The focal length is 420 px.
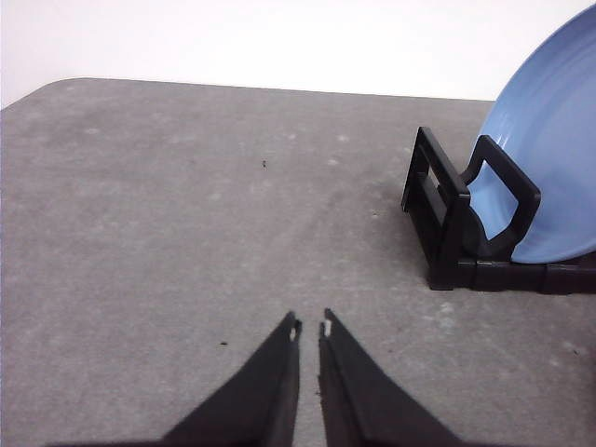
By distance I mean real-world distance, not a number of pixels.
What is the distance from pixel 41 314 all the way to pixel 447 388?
25.0cm

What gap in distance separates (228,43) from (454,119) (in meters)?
0.36

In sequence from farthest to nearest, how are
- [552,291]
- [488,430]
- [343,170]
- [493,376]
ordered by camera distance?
[343,170] > [552,291] > [493,376] > [488,430]

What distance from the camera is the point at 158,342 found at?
255 millimetres

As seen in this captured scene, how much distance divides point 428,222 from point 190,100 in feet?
1.43

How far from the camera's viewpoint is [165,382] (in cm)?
23.2

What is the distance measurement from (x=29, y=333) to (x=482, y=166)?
0.36m

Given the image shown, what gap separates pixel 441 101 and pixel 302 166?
1.135 ft

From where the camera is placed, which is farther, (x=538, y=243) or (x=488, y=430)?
(x=538, y=243)

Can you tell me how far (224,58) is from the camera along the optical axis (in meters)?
0.67

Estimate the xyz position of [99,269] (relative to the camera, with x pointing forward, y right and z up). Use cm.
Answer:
(30.5, -15.1, -3.3)

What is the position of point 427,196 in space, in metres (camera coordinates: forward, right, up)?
(0.345, 0.096, 0.021)

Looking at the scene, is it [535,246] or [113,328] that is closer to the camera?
[113,328]

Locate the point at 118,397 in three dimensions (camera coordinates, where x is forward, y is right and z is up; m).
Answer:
(0.223, -0.100, -0.091)

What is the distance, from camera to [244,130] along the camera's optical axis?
1.775 ft

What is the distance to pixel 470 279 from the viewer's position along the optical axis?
1.018ft

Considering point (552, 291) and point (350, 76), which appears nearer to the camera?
point (552, 291)

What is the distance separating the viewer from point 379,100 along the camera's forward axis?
68.3cm

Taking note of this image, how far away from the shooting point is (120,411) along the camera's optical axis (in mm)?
217

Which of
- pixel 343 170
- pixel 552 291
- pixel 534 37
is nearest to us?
pixel 552 291

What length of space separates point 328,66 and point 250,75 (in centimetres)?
12.6

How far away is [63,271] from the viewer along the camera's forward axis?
0.30 meters

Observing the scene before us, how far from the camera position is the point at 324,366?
0.341ft
